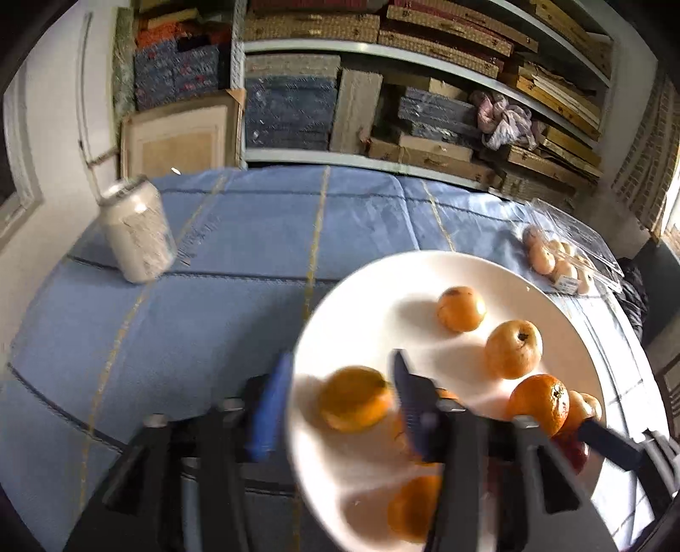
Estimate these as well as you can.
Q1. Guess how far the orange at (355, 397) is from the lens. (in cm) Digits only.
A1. 12.0

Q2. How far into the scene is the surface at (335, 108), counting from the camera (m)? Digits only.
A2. 0.916

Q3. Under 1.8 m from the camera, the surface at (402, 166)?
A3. yes

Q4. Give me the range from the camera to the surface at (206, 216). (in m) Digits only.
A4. 0.283

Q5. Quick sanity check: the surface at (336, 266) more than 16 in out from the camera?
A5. no

